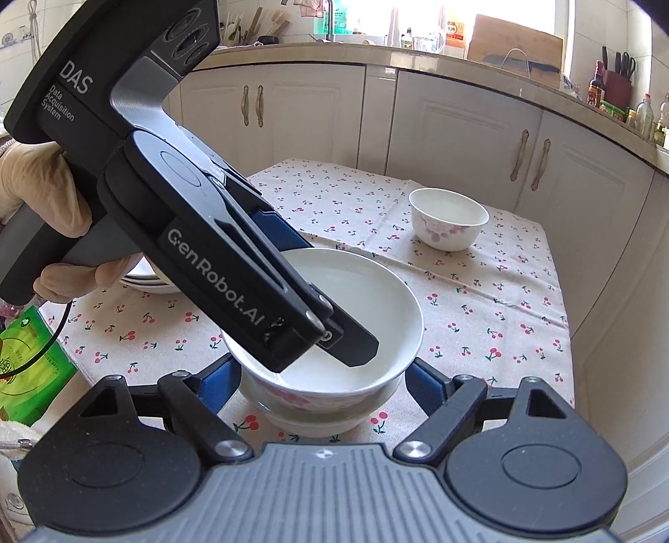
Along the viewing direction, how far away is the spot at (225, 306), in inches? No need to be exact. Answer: 3
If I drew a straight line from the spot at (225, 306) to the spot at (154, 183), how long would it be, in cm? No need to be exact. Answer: 4
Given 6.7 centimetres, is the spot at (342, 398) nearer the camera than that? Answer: no
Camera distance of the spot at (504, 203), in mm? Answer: 703
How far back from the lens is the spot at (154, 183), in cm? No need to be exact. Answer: 7
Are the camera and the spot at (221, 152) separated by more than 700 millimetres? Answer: yes
